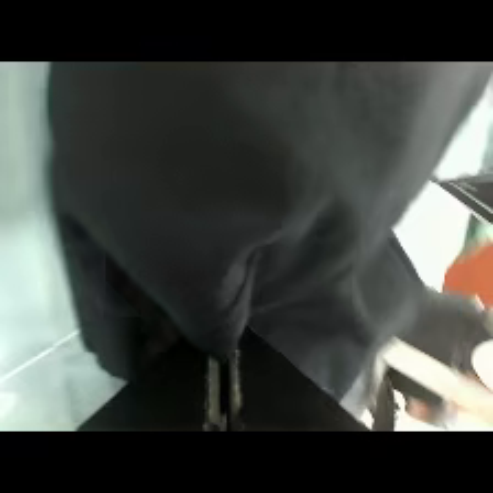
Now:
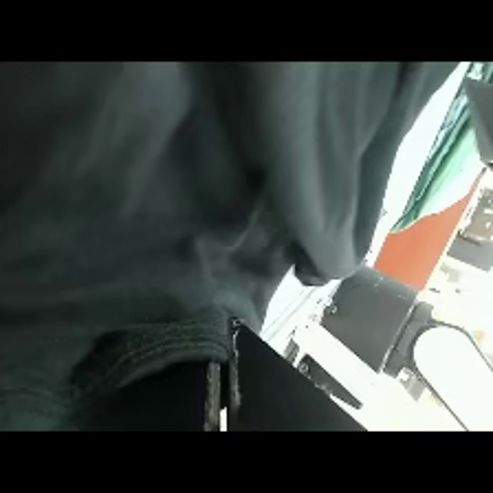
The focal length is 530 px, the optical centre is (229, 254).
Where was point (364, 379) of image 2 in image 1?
[436, 376]
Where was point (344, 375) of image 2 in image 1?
[418, 375]
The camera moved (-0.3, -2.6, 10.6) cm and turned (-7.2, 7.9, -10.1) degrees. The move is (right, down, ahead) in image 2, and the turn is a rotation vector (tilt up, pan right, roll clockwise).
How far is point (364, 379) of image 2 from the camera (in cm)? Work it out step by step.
In image 1: (436, 376)
Lens distortion: small
Corrected for the turn = (436, 376) rotated by (7.2, -7.9, 10.1) degrees = (335, 330)
Shift in y = 330 - 379 = -49 px
Pixels from centre = 330 - 254 = 76 px
Depth = (focal length * move down - pixels from centre * move ahead) / shift = (530 * (-2.6) - 76 * 10.6) / (-49) = (-1378 - 805.6) / (-49) = -2183.6 / (-49) = 44.6 cm
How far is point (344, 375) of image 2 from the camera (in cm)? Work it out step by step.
In image 1: (418, 375)
Lens distortion: small
Corrected for the turn = (418, 375) rotated by (7.2, -7.9, 10.1) degrees = (319, 327)
Shift in y = 327 - 375 = -48 px
Pixels from centre = 327 - 254 = 73 px
Depth = (focal length * move down - pixels from centre * move ahead) / shift = (530 * (-2.6) - 73 * 10.6) / (-48) = (-1378 - 773.8) / (-48) = -2151.8 / (-48) = 44.8 cm
